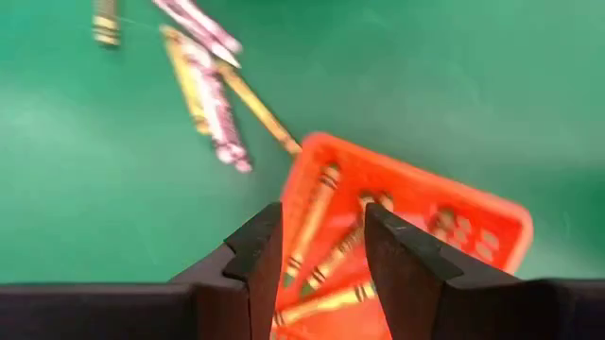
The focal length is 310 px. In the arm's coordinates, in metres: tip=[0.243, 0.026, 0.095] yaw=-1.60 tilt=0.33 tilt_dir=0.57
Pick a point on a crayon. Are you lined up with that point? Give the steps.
Crayon: pixel (331, 175)
Spot straight below the gripper: (344, 183)
Error right in the picture ≈ -0.008 m
Error up in the picture ≈ 0.006 m
Picture right, in the arm's axes = (cos(yaw), sin(yaw)) = (cos(-1.60), sin(-1.60)) = (-0.029, -1.000)
Picture up, in the arm's axes = (-sin(yaw), cos(yaw)) = (1.000, -0.029)
Move = error right × picture right + error up × picture up = -0.008 × (-0.029, -1.000) + 0.006 × (1.000, -0.029) = (0.006, 0.008) m
Goal = tip + move = (0.243, 0.026) + (0.006, 0.008) = (0.249, 0.034) m
Length of the move = √(0.006² + 0.008²) = 0.010 m
Lined up (within 0.02 m)? 0.010 < 0.02, so yes
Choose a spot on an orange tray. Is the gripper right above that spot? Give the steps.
Orange tray: pixel (494, 222)
Spot straight below the gripper: (344, 183)
Error right in the picture ≈ 0.079 m
Error up in the picture ≈ -0.015 m
Picture right, in the arm's axes = (cos(yaw), sin(yaw)) = (cos(-1.60), sin(-1.60)) = (-0.029, -1.000)
Picture up, in the arm's axes = (-sin(yaw), cos(yaw)) = (1.000, -0.029)
Move = error right × picture right + error up × picture up = 0.079 × (-0.029, -1.000) + (-0.015) × (1.000, -0.029) = (-0.017, -0.079) m
Goal = tip + move = (0.243, 0.026) + (-0.017, -0.079) = (0.226, -0.053) m
Length of the move = √((-0.017)² + (-0.079)²) = 0.081 m
Lined up (within 0.02 m)? 0.081 ≥ 0.02, so no
